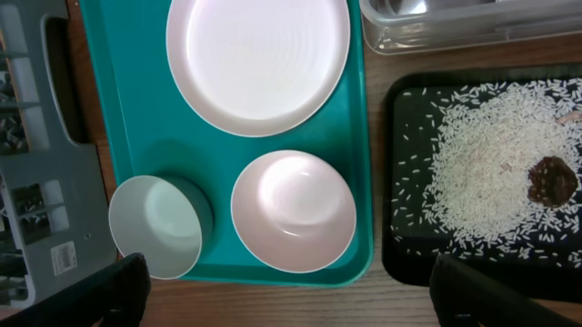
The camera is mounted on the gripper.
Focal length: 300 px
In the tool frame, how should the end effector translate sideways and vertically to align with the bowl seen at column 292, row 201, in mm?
Right 3 mm and down 94 mm.
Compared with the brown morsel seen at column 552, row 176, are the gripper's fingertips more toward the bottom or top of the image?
Bottom.
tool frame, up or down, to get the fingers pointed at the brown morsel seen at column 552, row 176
Down.
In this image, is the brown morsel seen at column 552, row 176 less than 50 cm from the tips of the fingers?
Yes.
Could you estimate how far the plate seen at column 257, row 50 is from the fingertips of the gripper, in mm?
Roughly 253 mm.
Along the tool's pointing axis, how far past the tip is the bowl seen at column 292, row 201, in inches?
Roughly 7.6 in.
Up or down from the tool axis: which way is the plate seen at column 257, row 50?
Up.
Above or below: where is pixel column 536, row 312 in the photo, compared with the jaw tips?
Below.
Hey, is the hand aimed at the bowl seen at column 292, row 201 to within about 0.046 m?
No.
